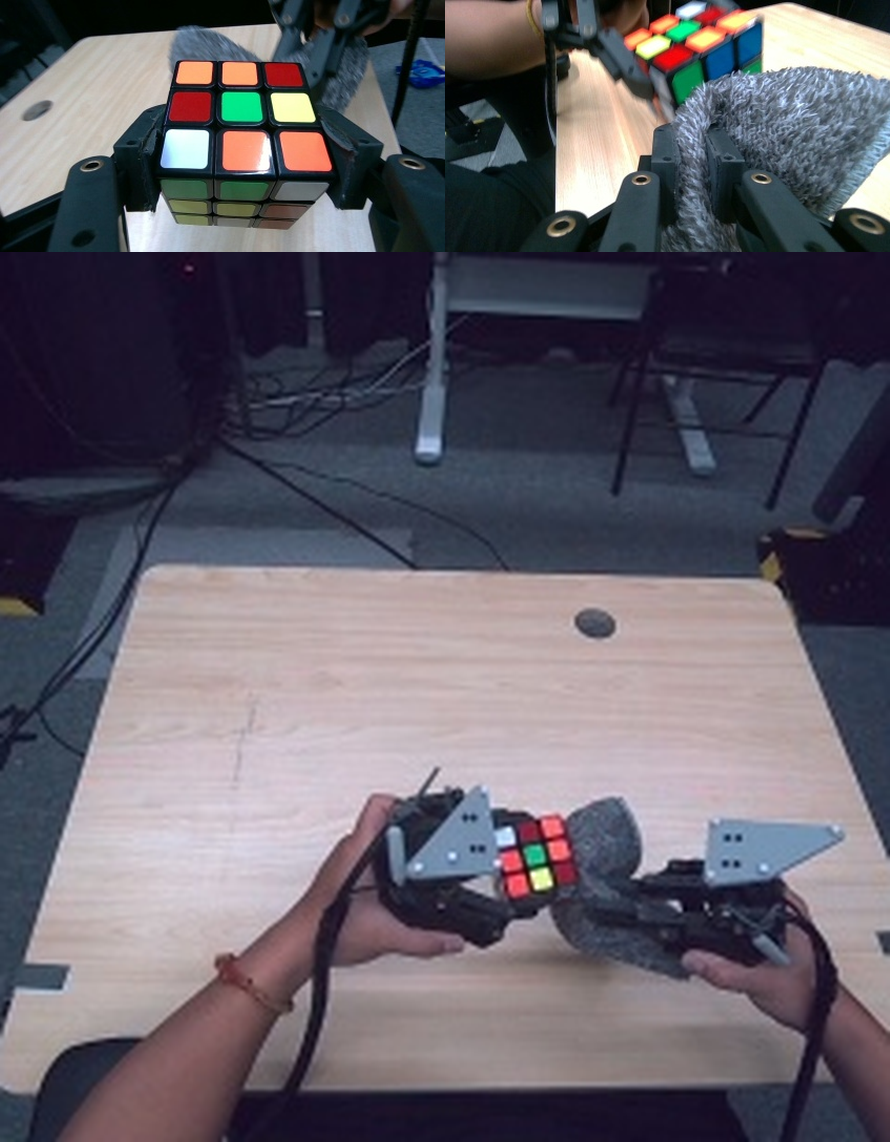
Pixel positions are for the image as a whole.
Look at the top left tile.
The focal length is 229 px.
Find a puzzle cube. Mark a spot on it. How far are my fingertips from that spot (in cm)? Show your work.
Where the fingertips would meet: at (243, 130), depth ≈ 11.2 cm
Puzzle cube: at (242, 134), depth ≈ 8.6 cm
Forward = object depth - fingertip depth = 8.6 - 11.2 = -2.6 cm
Right of the fingertips ≈ -0.3 cm
Down from the fingertips ≈ 0.1 cm
Straight-line distance = √(forward² + right² + down²) = √((-2.6)² + (-0.3)² + 0.1²) = 2.6 cm
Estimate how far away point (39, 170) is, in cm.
29.0
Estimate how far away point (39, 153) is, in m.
0.31
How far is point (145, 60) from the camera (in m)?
0.43
